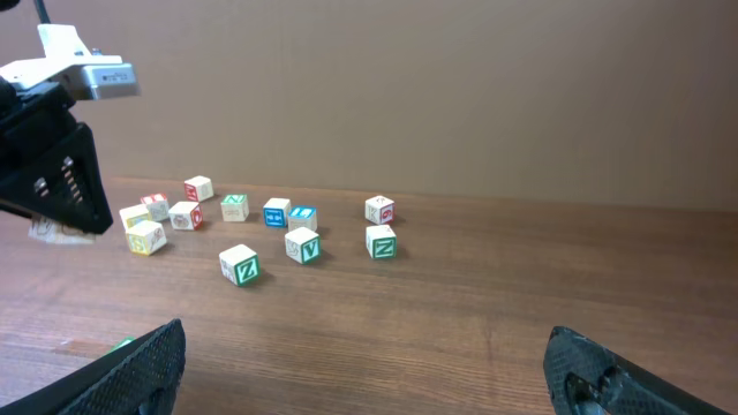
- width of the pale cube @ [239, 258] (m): 0.042
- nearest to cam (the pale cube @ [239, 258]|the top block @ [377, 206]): pale cube
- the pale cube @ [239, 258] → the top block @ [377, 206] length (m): 0.203
